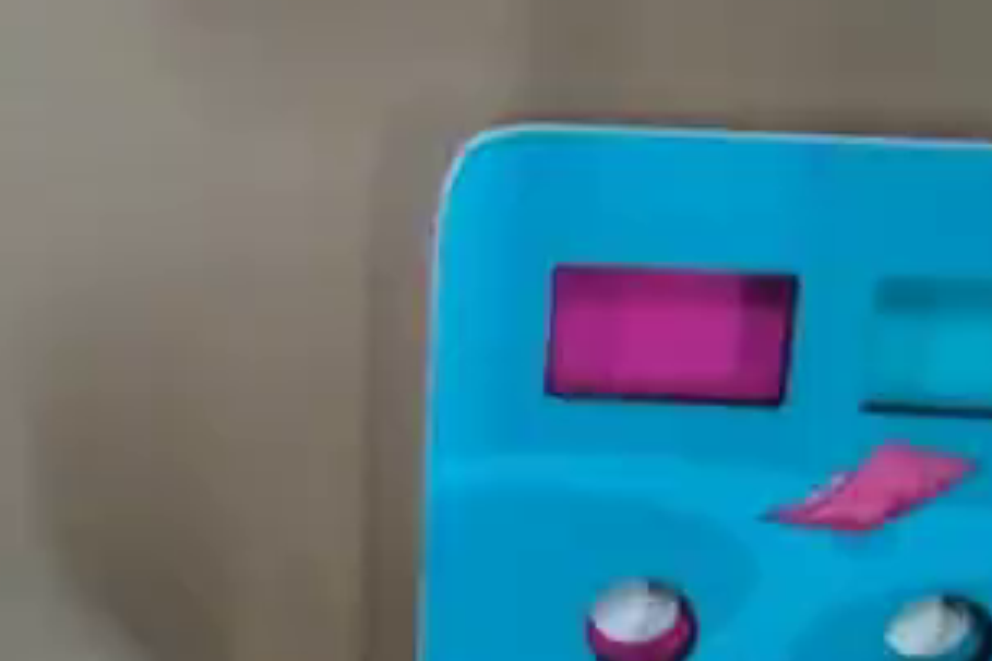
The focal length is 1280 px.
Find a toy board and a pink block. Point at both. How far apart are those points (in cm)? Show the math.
Toy board: at (941, 639), depth ~ 13.5 cm
Pink block: at (633, 332), depth ~ 12.6 cm
Gap in the image plane ~ 4.7 cm
Depth gap = 13.5 - 12.6 = 0.9 cm
Total distance = sqrt(gap in the image plane**2 + depth gap**2) = sqrt(4.7**2 + 0.9**2) = 4.8 cm
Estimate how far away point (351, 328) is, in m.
0.137
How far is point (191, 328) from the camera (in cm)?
13.8
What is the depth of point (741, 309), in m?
0.125
